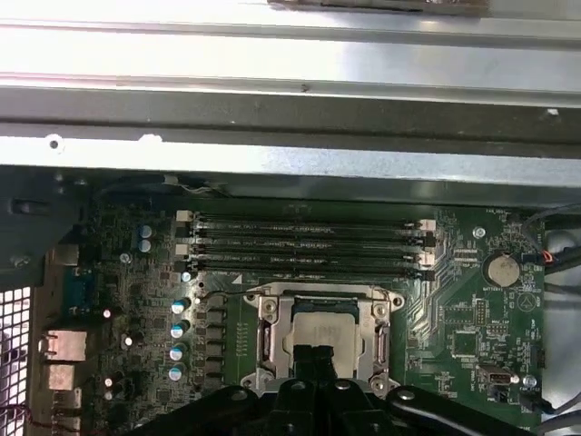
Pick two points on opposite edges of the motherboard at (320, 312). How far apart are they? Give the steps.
True size ≈ 30.3 cm
Opposite edges: (64, 316), (542, 310)
Apparent size = √((542 − 64)² + (316 − 310)²) = 478 px
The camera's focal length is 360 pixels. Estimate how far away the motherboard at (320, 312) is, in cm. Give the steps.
Depth = focal length × true size / apparent size = 360 × 30.3 / 478 = 22.8 cm
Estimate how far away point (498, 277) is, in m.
0.225
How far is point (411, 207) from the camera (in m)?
0.229
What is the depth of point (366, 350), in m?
0.223
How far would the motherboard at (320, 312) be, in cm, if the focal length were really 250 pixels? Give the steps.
Depth = focal length × true size / apparent size = 250 × 30.3 / 478 = 15.8 cm
